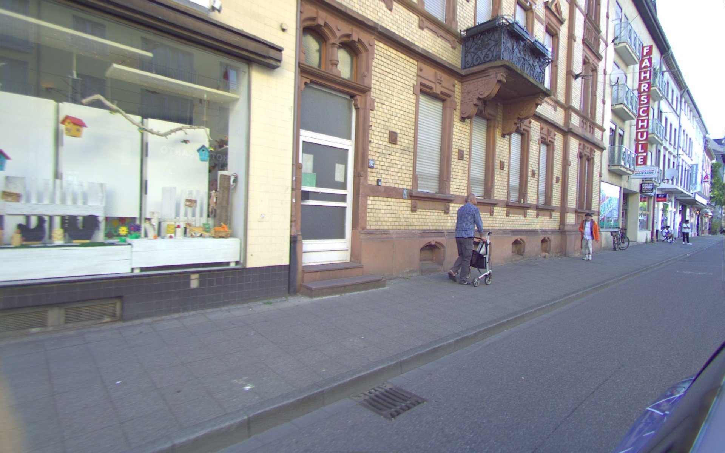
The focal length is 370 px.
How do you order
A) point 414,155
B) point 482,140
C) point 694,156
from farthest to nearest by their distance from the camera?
point 694,156 → point 482,140 → point 414,155

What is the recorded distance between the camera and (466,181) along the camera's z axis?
9295 mm

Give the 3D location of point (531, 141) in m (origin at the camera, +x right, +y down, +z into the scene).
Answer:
(5.47, -2.45, 11.82)

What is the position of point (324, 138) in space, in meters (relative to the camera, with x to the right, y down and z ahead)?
(-0.57, -1.38, 6.47)

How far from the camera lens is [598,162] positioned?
16.5 meters

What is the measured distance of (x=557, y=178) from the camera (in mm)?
13596

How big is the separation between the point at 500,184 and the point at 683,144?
36.2 meters

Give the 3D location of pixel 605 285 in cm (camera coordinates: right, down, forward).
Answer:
(592, 145, 895)

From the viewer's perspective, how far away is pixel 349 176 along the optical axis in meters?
6.94

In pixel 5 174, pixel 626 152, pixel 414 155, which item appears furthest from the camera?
pixel 626 152

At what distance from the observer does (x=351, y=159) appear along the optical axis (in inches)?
274

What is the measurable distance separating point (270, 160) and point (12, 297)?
3112 mm

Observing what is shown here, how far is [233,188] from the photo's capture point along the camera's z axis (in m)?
5.38

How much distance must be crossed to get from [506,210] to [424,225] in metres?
3.95

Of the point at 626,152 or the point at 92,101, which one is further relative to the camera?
the point at 626,152

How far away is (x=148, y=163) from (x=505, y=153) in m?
9.15

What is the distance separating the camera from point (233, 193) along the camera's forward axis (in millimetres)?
5427

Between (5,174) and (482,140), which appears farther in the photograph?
(482,140)

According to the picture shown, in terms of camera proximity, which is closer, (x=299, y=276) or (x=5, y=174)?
(x=5, y=174)

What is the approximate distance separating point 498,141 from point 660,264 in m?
9.08

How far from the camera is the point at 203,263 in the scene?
510 centimetres

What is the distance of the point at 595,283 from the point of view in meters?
8.64

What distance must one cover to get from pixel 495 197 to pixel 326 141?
5823 millimetres
